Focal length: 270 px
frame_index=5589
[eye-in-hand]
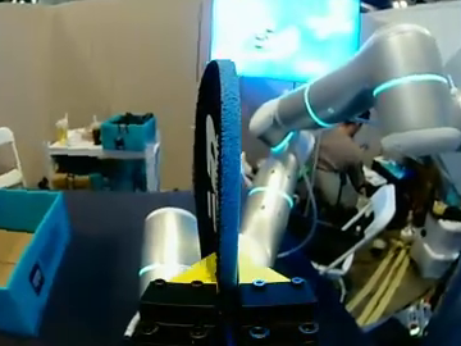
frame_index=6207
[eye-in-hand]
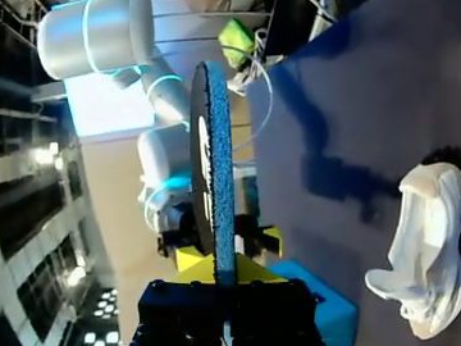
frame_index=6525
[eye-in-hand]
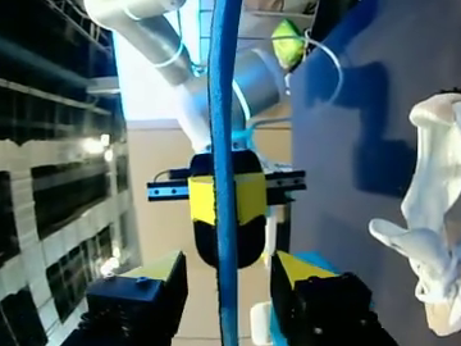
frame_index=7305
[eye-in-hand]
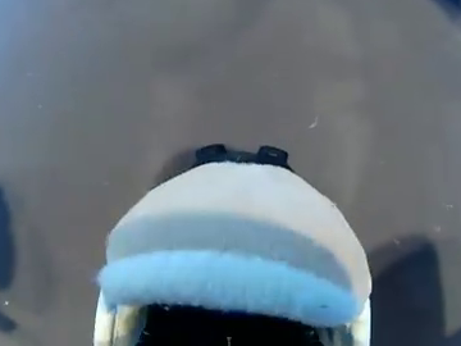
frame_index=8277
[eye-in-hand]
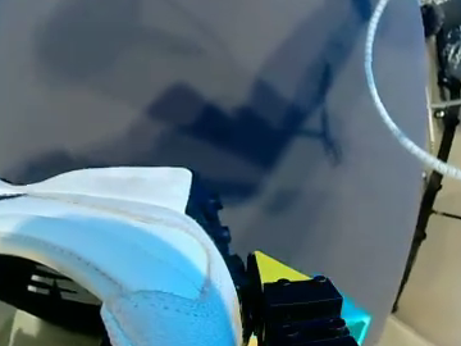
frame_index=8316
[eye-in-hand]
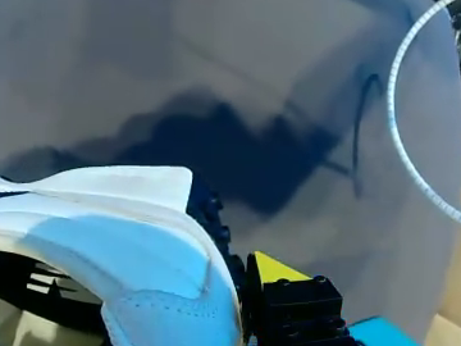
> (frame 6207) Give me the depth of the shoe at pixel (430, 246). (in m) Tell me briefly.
0.28 meters from the camera.
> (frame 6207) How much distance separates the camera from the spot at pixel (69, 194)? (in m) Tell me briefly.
5.84 meters, roughly.
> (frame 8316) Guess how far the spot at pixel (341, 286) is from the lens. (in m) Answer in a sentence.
It's 0.37 meters away.
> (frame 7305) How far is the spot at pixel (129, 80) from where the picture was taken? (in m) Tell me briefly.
Estimated at 0.16 meters.
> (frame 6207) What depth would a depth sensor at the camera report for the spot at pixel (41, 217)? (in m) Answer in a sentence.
It's about 5.03 meters away.
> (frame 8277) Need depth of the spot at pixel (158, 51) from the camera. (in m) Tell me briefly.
About 0.34 meters.
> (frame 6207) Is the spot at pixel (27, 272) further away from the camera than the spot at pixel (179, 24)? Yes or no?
yes
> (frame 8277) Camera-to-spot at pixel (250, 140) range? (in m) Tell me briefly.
Somewhere near 0.38 meters.
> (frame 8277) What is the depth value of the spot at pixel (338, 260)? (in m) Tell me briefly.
Roughly 0.43 meters from the viewpoint.
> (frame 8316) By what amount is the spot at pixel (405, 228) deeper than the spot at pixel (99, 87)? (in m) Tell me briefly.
0.11 meters farther.
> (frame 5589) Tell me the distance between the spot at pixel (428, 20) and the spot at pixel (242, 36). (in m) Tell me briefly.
Somewhere around 2.04 meters.
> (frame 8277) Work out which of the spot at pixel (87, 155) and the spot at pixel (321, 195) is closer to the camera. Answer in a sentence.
The spot at pixel (87, 155) is nearer the lens.
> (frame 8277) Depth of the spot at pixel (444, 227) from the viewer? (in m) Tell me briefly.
Around 1.21 meters.
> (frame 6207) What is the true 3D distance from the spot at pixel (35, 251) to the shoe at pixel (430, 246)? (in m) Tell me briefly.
Just about 6.39 meters.
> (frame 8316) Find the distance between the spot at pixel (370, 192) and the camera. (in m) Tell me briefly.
0.37 meters from the camera.
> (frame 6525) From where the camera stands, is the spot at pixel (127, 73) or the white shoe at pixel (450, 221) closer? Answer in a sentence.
The white shoe at pixel (450, 221) is closer.
